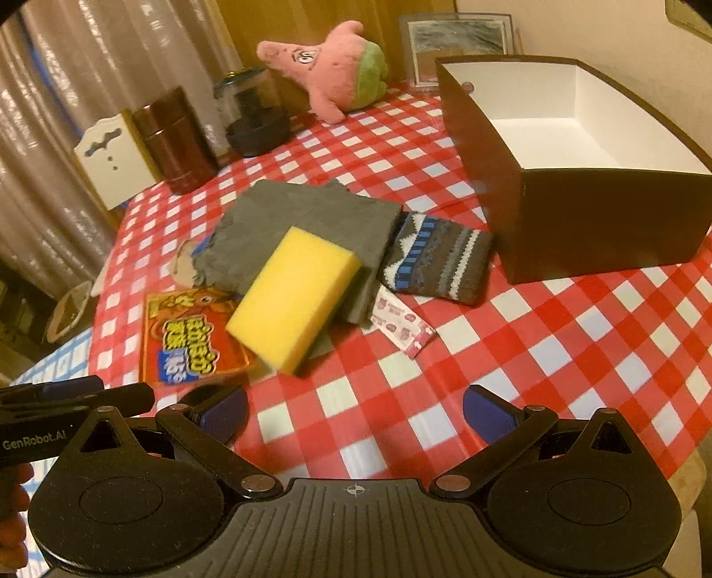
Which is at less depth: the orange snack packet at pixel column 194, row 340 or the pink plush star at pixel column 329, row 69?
The orange snack packet.
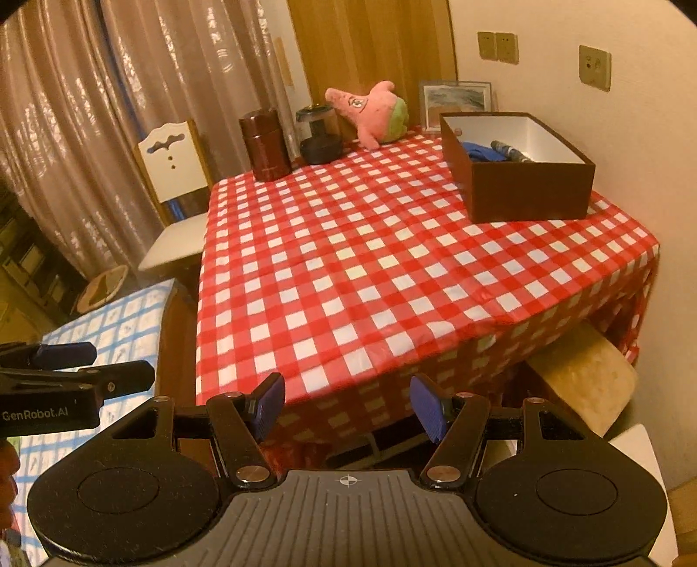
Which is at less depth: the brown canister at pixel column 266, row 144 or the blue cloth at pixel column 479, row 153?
The blue cloth.
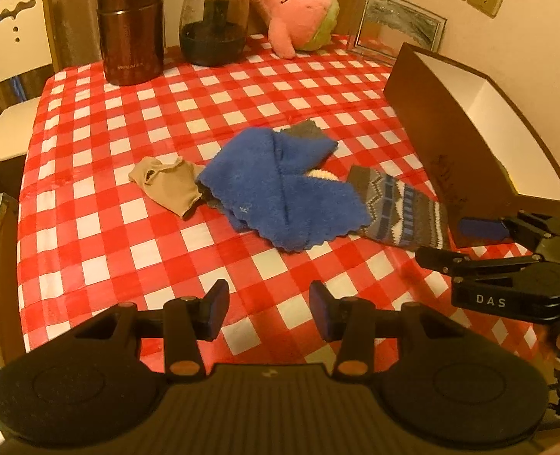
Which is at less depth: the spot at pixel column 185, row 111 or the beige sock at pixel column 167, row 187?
The beige sock at pixel column 167, row 187.
